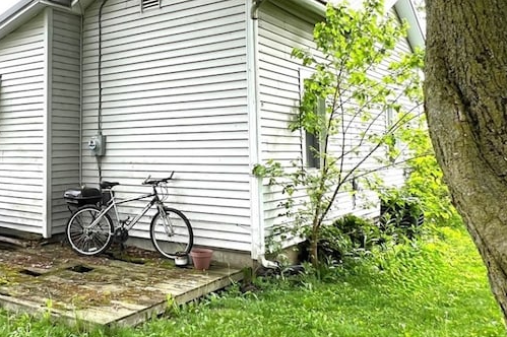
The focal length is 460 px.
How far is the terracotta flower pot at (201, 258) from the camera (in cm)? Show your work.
Endpoints: (201, 248), (201, 271)
Real span ≈ 28.5 cm
Span in pixels = 271 − 248 = 23 px
Depth = focal length × real span ÷ span in pixels = 460 × 28.5 ÷ 23 = 570.0 cm
